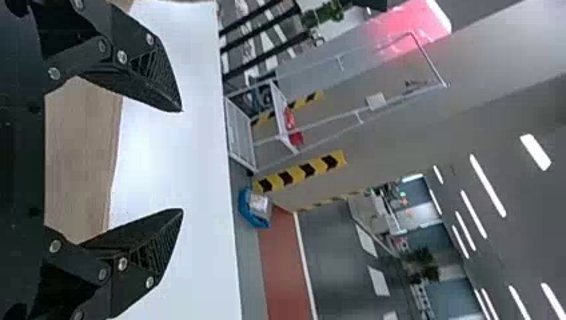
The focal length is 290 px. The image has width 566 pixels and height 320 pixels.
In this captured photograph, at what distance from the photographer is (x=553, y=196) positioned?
3406mm

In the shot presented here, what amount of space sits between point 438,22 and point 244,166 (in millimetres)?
2023

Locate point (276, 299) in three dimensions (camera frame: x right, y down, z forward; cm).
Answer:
(-7.8, 105.1, 215.5)

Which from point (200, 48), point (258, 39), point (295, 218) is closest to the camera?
point (200, 48)

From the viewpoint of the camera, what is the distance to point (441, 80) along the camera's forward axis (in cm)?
183.1

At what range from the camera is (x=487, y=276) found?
847.5 cm

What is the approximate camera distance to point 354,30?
269.6cm

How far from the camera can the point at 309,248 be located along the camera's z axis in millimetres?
3193

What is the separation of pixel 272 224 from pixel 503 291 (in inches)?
310.74

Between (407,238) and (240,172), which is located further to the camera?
(407,238)

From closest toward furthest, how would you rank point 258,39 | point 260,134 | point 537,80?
point 537,80 < point 260,134 < point 258,39

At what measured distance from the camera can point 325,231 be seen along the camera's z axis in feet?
13.36

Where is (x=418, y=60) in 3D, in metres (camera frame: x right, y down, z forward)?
(0.998, -0.749, 2.194)

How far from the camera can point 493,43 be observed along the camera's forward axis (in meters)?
1.99

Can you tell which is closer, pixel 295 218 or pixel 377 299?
pixel 295 218

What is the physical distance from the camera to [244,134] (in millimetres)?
2478

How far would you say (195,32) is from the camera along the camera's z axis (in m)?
0.60

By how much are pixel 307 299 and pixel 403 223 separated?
10773mm

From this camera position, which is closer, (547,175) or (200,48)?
(200,48)

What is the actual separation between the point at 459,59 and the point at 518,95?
1.463ft

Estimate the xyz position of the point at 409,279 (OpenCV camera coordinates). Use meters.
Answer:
(5.536, 5.491, 13.100)

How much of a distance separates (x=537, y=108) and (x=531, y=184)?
2.44 metres

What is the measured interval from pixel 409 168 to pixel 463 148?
0.46 metres
